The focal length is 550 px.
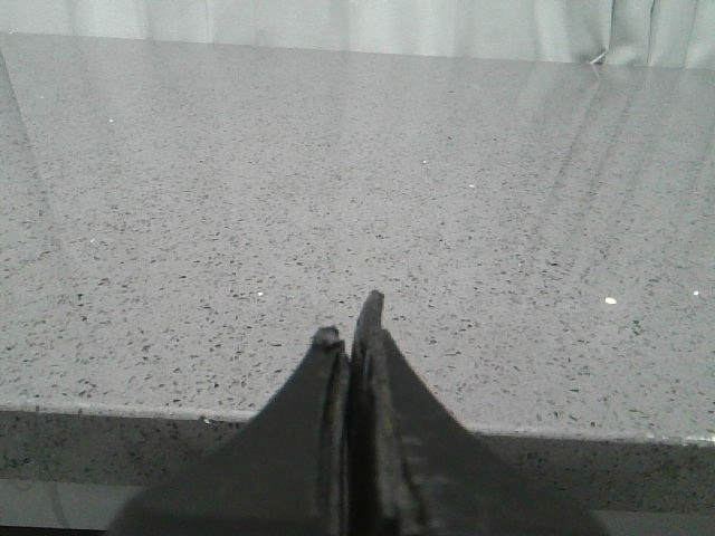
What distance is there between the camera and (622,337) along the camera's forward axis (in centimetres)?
23.1

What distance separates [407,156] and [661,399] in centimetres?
25.3

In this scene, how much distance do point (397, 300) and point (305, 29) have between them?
1.943 ft

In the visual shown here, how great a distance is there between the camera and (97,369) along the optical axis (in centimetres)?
20.2

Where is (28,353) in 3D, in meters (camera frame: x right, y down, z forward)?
(-0.124, 0.041, 0.207)

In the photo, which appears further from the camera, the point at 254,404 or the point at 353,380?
the point at 254,404

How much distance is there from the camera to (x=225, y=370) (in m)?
0.204

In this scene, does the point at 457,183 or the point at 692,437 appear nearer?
the point at 692,437

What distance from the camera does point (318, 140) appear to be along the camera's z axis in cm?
43.4

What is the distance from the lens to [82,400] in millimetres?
189

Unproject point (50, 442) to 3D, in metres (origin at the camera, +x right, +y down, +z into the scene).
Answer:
(-0.106, 0.069, 0.191)

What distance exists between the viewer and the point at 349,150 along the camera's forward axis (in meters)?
0.417

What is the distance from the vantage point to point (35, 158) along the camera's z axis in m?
0.374

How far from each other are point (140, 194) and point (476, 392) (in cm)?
23.3

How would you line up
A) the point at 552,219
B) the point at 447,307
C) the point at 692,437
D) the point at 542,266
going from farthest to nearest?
the point at 552,219 > the point at 542,266 > the point at 447,307 > the point at 692,437

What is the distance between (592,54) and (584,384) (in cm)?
66.1

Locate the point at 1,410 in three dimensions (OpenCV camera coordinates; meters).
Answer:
(-0.120, 0.056, 0.185)

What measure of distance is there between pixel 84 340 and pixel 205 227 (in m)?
0.099

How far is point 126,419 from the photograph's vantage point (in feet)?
0.609

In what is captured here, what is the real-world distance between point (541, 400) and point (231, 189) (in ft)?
0.739

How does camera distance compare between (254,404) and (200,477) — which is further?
(254,404)

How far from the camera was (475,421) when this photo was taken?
18.7cm

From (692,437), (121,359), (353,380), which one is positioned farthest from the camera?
(121,359)
